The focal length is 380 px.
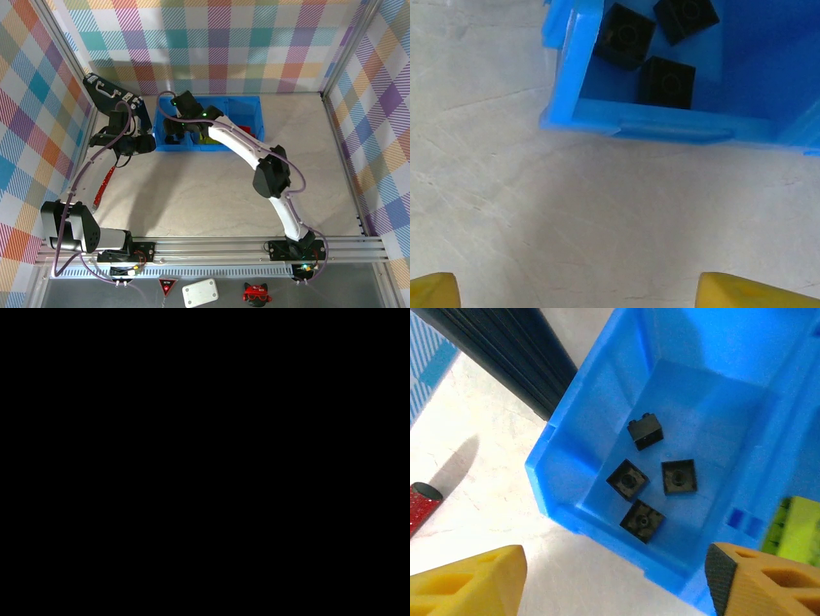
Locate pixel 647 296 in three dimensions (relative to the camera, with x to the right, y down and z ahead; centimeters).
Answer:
(2.2, 9.8, 26.8)

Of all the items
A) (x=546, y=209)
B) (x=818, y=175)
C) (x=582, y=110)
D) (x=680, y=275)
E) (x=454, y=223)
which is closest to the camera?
(x=582, y=110)

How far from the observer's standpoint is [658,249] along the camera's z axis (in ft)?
0.897

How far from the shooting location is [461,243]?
229 millimetres

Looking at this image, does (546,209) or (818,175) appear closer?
(546,209)

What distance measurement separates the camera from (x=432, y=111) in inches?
9.00

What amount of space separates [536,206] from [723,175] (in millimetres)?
141

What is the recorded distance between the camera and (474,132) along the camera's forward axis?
0.236 meters

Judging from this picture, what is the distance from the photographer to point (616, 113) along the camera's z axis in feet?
0.694

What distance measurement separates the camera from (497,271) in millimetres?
235

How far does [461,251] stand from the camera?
22.9cm

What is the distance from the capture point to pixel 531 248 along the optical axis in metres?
0.243

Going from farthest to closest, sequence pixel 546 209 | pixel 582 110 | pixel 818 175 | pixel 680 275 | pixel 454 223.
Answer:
pixel 818 175 → pixel 680 275 → pixel 546 209 → pixel 454 223 → pixel 582 110

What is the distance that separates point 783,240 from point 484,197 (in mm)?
227

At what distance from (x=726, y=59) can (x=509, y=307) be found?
22.9cm

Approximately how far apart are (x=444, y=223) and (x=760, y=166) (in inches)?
9.16

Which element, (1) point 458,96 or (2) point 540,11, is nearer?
(1) point 458,96

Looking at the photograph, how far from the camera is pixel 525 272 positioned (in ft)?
0.791

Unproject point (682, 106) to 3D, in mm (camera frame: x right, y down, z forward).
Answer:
(44, -31, 258)

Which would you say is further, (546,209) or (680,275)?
(680,275)

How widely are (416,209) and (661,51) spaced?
198 millimetres

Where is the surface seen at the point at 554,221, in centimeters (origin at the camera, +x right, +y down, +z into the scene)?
(-4.0, 4.5, 25.0)

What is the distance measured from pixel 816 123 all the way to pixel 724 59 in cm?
8.8
